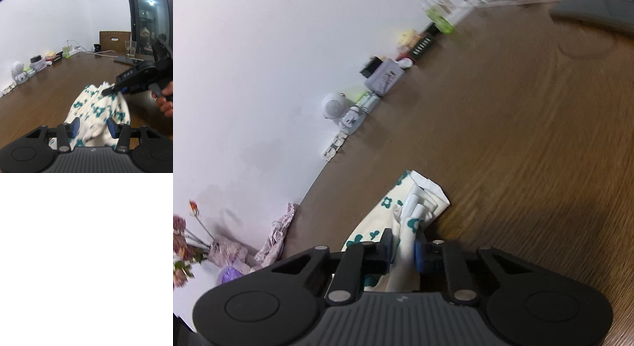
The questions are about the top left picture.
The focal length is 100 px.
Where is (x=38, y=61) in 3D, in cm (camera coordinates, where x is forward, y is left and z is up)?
(56.0, 30.5, 16.1)

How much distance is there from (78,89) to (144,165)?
29.6cm

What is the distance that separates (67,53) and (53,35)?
8.43 inches

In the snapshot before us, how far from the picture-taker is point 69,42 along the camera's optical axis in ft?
2.67

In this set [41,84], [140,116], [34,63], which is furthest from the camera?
[34,63]

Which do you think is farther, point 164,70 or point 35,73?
point 35,73

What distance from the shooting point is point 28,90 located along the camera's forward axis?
377 mm

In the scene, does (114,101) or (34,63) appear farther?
(34,63)

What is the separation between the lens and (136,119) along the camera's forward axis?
18.6 cm

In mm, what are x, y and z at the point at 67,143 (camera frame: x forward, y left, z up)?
(62, 15, -41)

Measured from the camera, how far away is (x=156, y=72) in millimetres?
144

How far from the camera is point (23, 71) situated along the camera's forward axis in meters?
0.51

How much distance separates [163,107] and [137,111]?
0.07m

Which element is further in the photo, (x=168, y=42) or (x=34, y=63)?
(x=168, y=42)

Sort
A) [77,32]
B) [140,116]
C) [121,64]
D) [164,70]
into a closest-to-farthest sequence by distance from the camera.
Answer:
1. [164,70]
2. [140,116]
3. [121,64]
4. [77,32]

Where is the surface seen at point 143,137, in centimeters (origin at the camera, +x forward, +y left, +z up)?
(6.1, -4.5, -4.0)

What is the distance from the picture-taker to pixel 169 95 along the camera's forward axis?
0.434 feet

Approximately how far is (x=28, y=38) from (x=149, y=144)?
0.73 meters

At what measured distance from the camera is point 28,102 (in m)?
0.30

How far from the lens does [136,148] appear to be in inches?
1.91

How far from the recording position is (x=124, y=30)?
1142 mm

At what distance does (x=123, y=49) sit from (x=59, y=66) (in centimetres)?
77.8

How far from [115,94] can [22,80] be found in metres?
0.51
